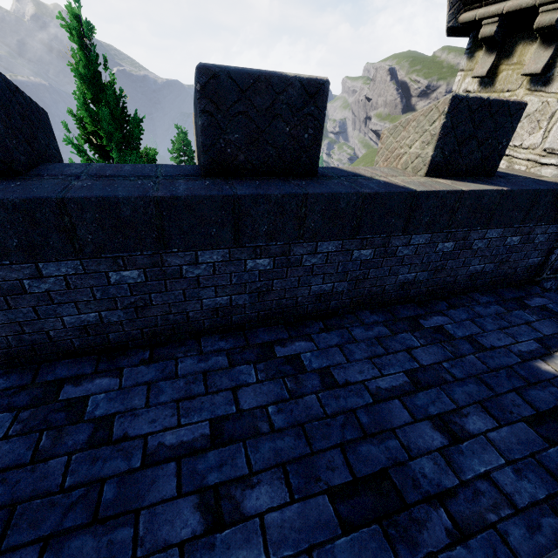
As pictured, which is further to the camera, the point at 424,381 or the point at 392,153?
the point at 392,153

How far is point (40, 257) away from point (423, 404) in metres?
3.77

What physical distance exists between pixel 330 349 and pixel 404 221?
180cm

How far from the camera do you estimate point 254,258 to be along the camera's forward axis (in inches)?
119

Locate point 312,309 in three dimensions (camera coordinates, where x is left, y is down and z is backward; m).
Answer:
(-0.45, 0.40, -3.71)

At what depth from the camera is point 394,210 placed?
3.25 meters

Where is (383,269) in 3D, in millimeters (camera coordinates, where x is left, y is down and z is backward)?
(-1390, -122, -3723)

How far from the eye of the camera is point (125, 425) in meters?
2.41

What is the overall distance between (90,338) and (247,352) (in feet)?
5.43

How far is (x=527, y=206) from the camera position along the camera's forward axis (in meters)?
3.93

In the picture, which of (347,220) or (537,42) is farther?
(537,42)

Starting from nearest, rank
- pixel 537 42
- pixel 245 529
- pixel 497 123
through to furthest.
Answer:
pixel 245 529
pixel 497 123
pixel 537 42

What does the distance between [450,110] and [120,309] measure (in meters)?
4.51

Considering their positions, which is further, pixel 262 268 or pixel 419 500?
pixel 262 268

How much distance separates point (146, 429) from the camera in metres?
2.40

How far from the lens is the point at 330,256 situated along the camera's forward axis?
333 cm

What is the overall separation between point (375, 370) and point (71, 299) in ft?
10.5

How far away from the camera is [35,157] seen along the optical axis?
2.86m

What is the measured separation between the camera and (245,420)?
2.53 meters

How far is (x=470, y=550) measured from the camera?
6.12 ft

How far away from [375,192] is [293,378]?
219 cm

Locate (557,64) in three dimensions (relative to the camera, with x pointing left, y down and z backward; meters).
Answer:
(-4.44, -3.42, -4.45)

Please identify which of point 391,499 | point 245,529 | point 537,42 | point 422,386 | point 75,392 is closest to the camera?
point 245,529
